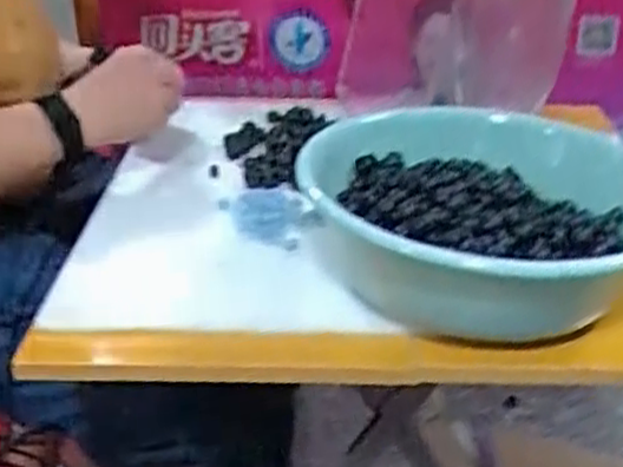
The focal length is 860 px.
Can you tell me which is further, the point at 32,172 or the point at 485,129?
the point at 32,172

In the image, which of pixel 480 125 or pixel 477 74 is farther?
pixel 477 74

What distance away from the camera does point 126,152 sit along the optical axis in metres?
1.037

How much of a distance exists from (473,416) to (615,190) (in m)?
0.748

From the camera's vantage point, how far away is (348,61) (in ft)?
4.395

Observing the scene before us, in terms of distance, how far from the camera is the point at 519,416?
1414 millimetres

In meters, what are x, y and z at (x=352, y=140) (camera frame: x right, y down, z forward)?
(0.039, -0.089, 0.828)

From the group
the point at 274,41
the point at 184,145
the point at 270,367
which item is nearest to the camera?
the point at 270,367

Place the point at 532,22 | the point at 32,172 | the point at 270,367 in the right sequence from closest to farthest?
the point at 270,367 → the point at 32,172 → the point at 532,22

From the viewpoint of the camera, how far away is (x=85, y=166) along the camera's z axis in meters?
0.941

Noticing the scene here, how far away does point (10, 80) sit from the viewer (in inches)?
37.28

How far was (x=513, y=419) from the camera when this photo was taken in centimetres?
141.4

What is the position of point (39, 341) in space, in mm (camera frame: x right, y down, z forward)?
(-207, 82, 668)

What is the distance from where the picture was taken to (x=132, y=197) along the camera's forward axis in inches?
38.63

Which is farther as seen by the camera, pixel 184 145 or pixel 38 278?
pixel 184 145

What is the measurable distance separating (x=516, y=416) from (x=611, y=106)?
545 mm

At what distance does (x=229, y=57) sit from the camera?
167.1 cm

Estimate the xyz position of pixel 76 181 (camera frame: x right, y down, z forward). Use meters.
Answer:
(-0.258, -0.058, 0.962)

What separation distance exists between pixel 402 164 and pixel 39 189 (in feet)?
1.393

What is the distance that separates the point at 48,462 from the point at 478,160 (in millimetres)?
694

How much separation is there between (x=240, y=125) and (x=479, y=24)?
0.357 meters

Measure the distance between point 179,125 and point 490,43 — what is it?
1.467 feet

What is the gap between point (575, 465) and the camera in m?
1.402
